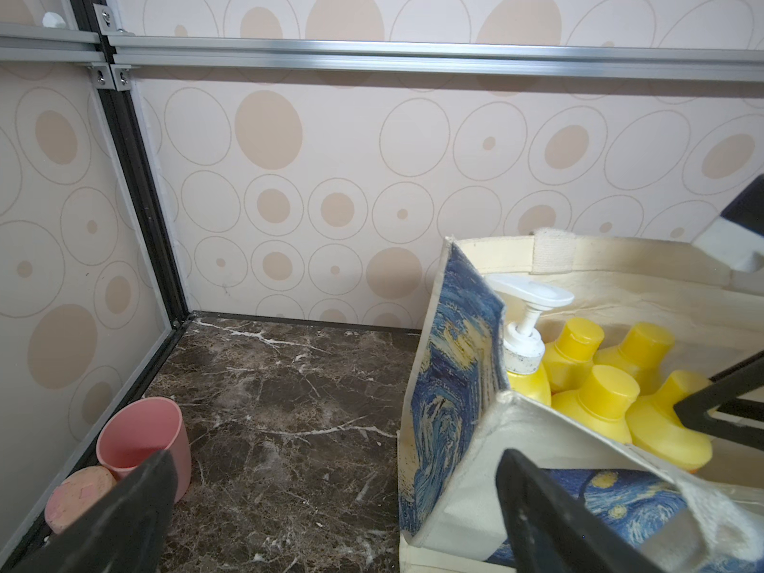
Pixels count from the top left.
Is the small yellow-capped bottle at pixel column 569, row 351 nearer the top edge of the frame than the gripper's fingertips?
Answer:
Yes.
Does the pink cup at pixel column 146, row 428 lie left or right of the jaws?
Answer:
I'd say left.
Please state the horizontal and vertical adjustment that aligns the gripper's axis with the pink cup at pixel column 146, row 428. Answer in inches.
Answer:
You'd move 8.4 inches left and 8.3 inches down.
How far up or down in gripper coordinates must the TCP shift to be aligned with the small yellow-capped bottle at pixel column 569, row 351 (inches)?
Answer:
It's 3.1 inches down in the gripper's frame.
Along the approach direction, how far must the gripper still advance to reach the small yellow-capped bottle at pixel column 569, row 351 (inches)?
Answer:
6.1 inches ahead.
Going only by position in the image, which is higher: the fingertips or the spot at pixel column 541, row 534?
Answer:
In the image, the fingertips appear higher than the spot at pixel column 541, row 534.
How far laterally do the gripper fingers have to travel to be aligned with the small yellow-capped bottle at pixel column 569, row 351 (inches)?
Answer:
About 7.8 inches right, I think.
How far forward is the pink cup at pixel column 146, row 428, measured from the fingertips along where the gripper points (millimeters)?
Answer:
Around 194 millimeters forward.
